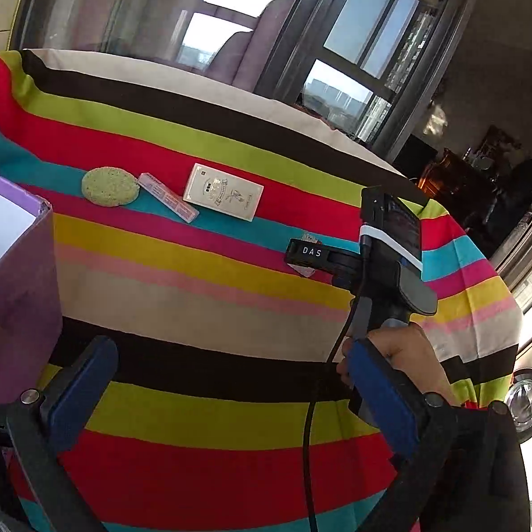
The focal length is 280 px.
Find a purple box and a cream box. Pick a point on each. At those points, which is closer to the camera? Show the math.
Purple box: pixel (27, 272), depth ≈ 10.1 cm
Cream box: pixel (222, 192), depth ≈ 34.7 cm
Comparison: 10.1 < 34.7
Closer to the camera: purple box
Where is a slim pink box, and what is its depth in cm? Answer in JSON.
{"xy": [170, 197], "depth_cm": 33.4}
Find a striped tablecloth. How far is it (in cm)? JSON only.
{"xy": [191, 307], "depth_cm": 25.0}
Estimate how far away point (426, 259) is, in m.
0.444
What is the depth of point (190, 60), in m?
0.369
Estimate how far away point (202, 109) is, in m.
0.347
